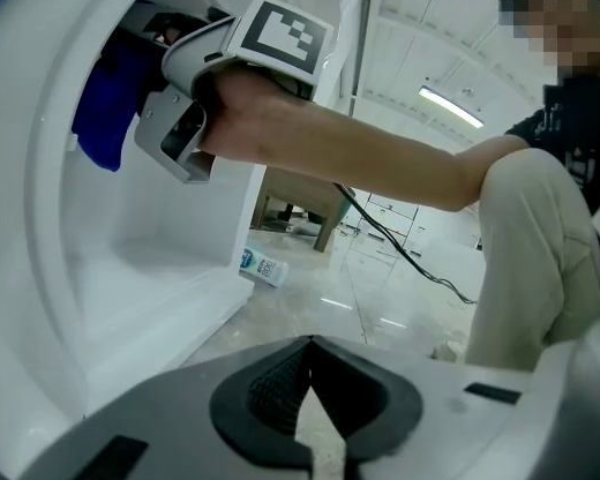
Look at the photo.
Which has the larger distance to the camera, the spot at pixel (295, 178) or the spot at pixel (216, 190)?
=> The spot at pixel (295, 178)
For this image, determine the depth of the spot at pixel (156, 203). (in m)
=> 0.260 meters
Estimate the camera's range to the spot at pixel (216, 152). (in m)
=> 0.119 meters
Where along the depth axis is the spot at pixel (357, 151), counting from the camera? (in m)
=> 0.114 meters
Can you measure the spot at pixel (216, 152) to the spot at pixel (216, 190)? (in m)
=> 0.169 meters
